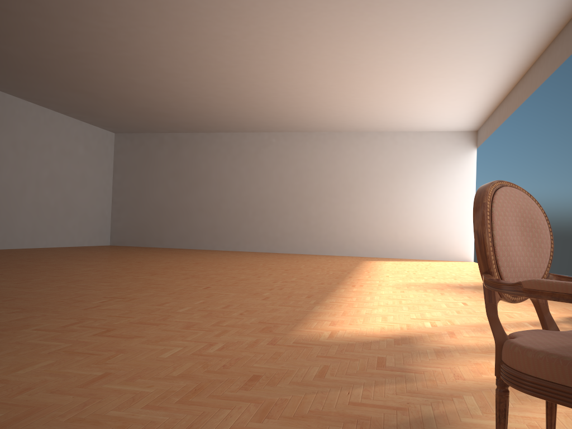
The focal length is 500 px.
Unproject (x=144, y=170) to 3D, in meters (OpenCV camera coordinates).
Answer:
(-4.98, -1.75, 17.41)

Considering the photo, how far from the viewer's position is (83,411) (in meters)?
1.92

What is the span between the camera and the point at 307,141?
1623 centimetres

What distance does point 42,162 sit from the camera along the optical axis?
1407 cm

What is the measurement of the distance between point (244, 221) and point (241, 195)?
2.93 ft

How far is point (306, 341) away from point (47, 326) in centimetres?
182

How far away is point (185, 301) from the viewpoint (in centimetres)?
490

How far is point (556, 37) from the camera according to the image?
7941 mm

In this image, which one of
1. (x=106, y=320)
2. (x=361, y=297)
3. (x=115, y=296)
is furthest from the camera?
(x=361, y=297)

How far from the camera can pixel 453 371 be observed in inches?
106

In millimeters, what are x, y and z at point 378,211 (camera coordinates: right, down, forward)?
(2928, -288, 15688)

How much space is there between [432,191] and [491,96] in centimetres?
443

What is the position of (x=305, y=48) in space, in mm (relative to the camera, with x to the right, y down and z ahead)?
(345, -3070, 8860)

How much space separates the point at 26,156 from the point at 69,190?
2052mm

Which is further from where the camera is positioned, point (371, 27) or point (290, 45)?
point (290, 45)

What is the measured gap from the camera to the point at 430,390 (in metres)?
2.35

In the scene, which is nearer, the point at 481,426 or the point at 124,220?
the point at 481,426

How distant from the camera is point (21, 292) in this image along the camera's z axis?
5.11 meters

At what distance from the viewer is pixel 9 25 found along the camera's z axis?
828cm

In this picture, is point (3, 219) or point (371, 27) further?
point (3, 219)

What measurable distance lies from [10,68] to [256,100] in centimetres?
550

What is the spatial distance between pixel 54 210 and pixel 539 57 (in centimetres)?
1304

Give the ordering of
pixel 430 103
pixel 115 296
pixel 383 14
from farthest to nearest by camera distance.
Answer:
pixel 430 103
pixel 383 14
pixel 115 296
